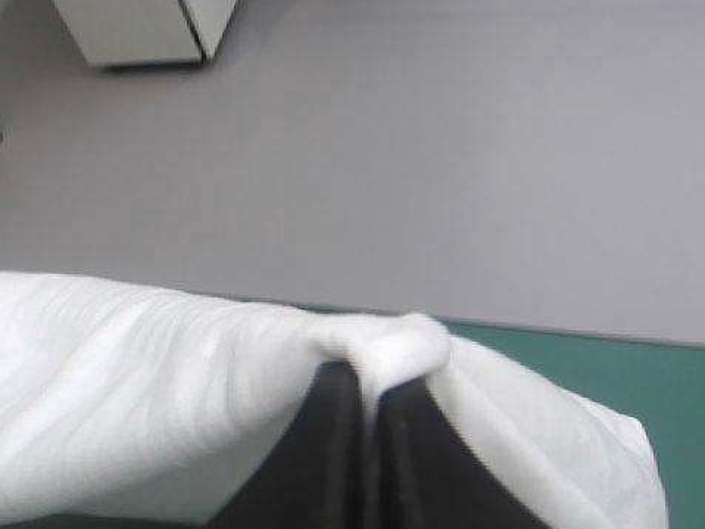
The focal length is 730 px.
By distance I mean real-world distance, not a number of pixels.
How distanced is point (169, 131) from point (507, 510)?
2.115m

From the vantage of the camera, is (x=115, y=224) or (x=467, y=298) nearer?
(x=467, y=298)

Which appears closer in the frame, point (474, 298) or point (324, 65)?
point (474, 298)

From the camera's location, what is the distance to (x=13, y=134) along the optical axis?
7.204 feet

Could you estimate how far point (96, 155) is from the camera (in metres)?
2.060

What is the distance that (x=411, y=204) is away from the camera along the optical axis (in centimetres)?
170.4

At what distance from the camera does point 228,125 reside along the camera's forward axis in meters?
2.052

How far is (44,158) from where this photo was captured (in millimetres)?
2089

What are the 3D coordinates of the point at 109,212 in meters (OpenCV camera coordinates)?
(-0.625, -0.133, 1.873)

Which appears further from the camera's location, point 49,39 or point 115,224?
point 49,39

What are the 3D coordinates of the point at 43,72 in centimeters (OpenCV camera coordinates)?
(-103.0, -63.9, 240.9)

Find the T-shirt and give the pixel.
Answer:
(91, 391)

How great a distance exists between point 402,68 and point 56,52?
4.044 feet

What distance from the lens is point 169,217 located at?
1.825 m

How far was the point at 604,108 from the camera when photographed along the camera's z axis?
5.949 feet

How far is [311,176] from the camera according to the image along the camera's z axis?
72.46 inches

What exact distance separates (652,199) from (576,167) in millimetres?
193
